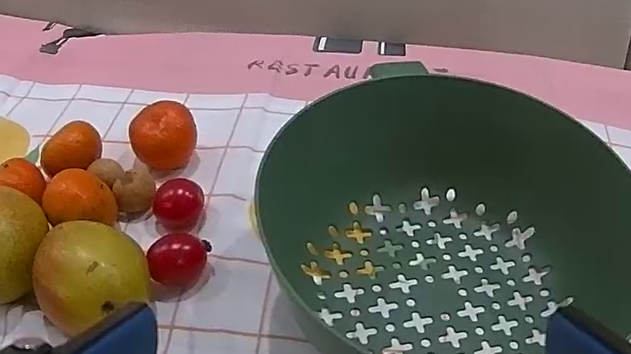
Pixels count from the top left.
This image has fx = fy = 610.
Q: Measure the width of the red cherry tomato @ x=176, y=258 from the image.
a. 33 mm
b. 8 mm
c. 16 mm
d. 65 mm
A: a. 33 mm
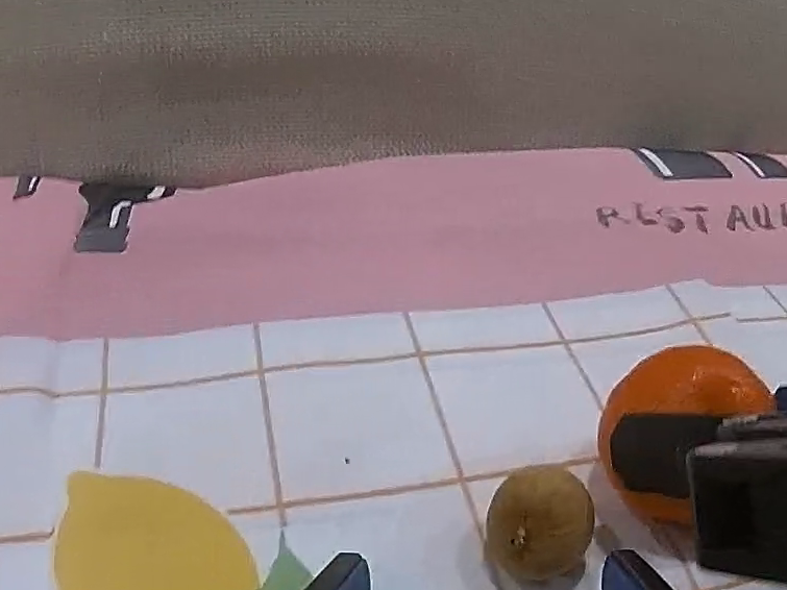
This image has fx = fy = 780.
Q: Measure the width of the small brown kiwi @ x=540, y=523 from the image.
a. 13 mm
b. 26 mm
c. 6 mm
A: b. 26 mm
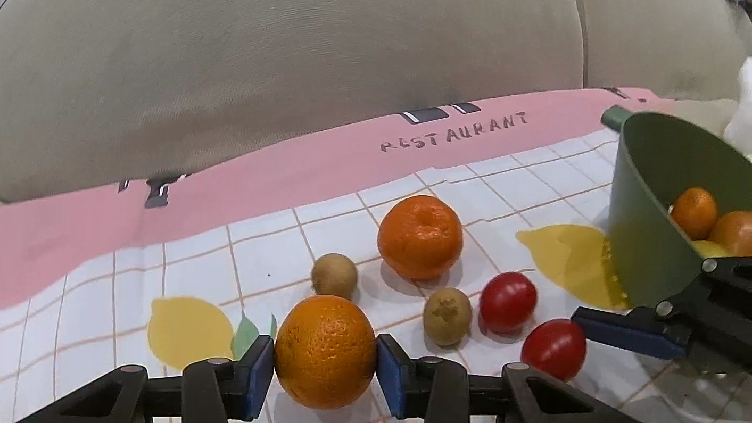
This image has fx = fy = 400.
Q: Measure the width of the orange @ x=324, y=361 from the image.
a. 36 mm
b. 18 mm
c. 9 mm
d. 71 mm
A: a. 36 mm
